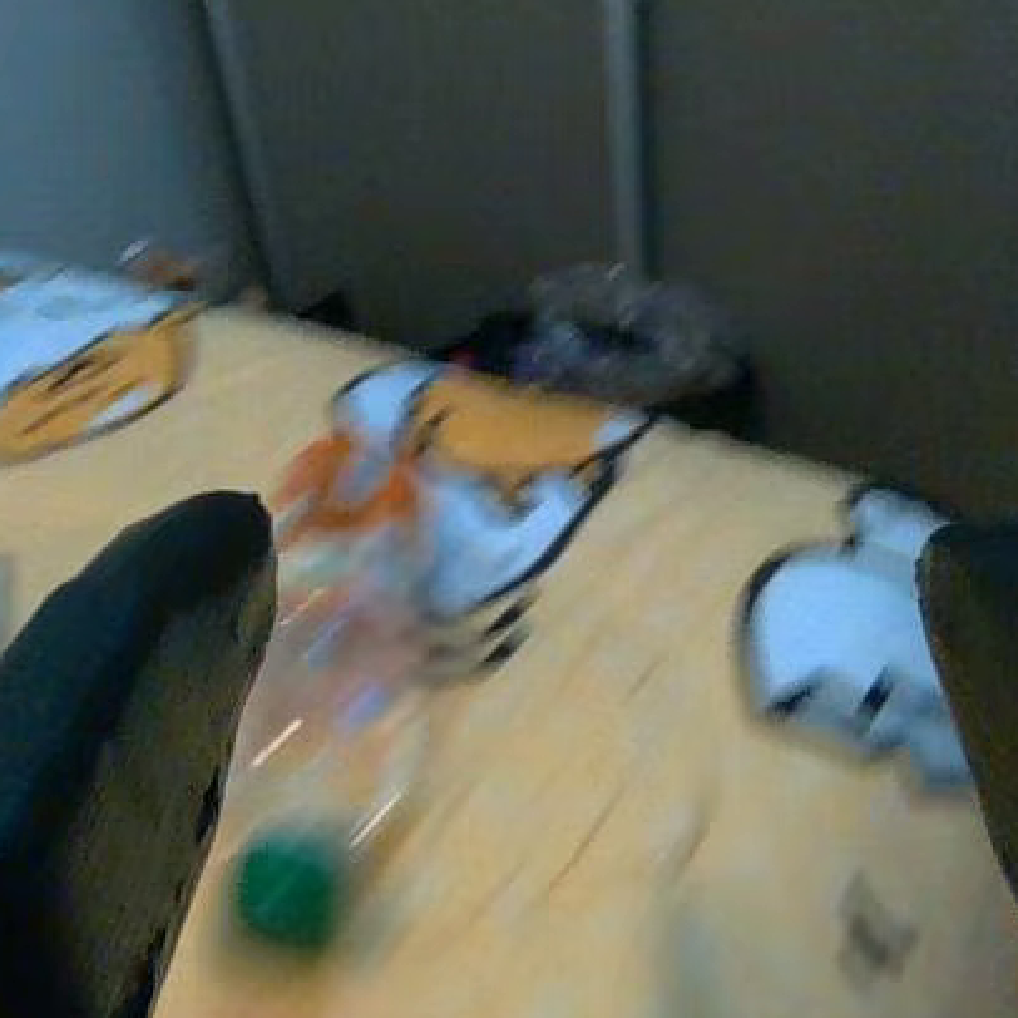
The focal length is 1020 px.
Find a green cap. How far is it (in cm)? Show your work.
Location: (292, 888)
Edges: (231, 883), (341, 898)
Size in the image = √((341 - 231)² + (898 - 883)²) = 111 px
Real size ≈ 2.5 cm
Distance = focal length · real size / size in the image = 1020 · 2.5 / 111 = 23.0 cm
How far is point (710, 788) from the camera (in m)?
0.274
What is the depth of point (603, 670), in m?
0.304
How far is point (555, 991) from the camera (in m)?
0.227
